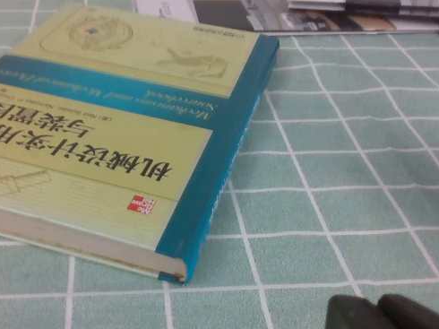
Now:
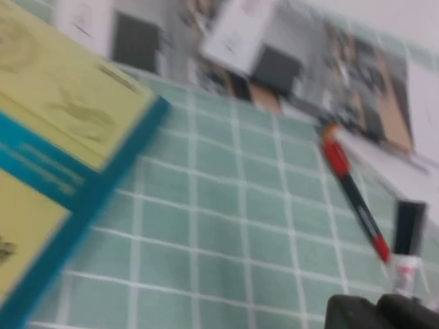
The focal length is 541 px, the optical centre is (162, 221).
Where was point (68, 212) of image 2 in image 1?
[212, 131]
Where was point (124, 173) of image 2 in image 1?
[255, 96]
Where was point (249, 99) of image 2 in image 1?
[356, 27]
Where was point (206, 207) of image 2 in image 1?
[355, 115]
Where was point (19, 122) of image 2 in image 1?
[136, 78]
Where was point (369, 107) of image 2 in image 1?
out of view
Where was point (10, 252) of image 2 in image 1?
[166, 169]
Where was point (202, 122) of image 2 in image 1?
[316, 55]
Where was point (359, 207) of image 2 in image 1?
out of view
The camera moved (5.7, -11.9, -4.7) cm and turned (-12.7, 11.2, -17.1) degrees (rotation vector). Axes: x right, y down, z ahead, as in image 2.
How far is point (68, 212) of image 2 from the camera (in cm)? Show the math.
Same point in image 1: (212, 131)
Lens distortion: small
Without the rotation = (212, 131) rotated by (12.7, -11.2, 17.1) degrees = (151, 7)
Shift in y = 7 − 212 = -205 px
Pixels from centre = 7 − 221 = -214 px
Depth = (focal length × move down − pixels from centre × move ahead) ÷ shift = (541 × (-11.9) − (-214) × (-4.7)) ÷ (-205) = (-6437.9 − 1005.8) ÷ (-205) = -7443.7 ÷ (-205) = 36.3 cm
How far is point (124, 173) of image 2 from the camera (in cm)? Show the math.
Same point in image 1: (255, 96)
Lens distortion: small
Without the rotation = (255, 96) rotated by (12.7, -11.2, 17.1) degrees = (205, -14)
Shift in y = -14 − 173 = -187 px
Pixels from centre = -14 − 221 = -235 px
Depth = (focal length × move down − pixels from centre × move ahead) ÷ shift = (541 × (-11.9) − (-235) × (-4.7)) ÷ (-187) = (-6437.9 − 1104.5) ÷ (-187) = -7542.4 ÷ (-187) = 40.3 cm
